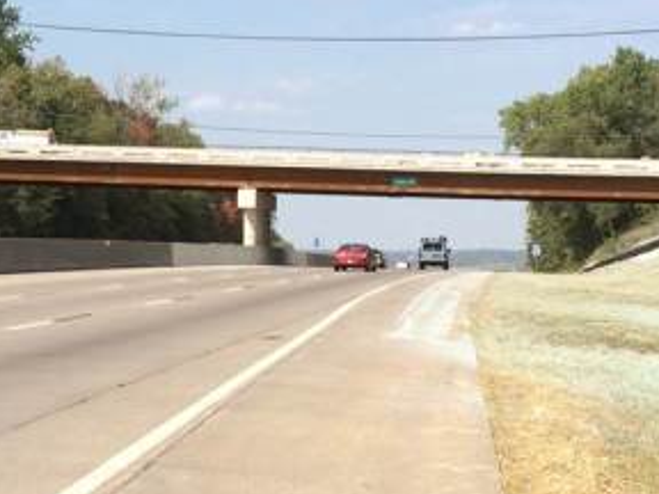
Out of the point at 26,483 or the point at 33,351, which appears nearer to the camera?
the point at 26,483

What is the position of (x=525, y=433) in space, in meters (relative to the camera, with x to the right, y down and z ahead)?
(1.57, 1.50, 11.46)

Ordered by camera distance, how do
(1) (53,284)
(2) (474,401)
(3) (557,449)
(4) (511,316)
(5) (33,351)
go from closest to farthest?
(3) (557,449) < (2) (474,401) < (5) (33,351) < (4) (511,316) < (1) (53,284)

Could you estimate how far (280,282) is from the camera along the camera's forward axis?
145 feet

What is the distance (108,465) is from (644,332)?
53.1 ft

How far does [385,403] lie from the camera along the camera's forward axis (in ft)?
44.6

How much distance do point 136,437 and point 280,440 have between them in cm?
113

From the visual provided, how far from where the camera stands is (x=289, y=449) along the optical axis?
10.6 meters

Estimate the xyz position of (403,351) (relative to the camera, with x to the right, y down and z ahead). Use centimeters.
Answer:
(102, 144, 1949)

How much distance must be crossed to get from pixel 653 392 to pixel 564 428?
3.82 m

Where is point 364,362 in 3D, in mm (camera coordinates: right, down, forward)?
(438, 1450, 17691)

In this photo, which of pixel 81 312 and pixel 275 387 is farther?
pixel 81 312

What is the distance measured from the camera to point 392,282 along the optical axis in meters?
47.5

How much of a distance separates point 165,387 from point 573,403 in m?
3.99

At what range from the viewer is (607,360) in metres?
18.6

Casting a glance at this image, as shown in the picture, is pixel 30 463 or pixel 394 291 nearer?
pixel 30 463

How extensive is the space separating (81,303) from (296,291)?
10154mm

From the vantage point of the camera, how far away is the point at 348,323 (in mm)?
24802

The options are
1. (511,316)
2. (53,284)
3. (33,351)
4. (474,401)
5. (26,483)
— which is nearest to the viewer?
(26,483)

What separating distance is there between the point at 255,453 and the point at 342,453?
0.68 metres

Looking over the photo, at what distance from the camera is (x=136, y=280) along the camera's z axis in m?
42.0

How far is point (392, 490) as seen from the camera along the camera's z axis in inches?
360

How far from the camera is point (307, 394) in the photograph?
46.0 feet
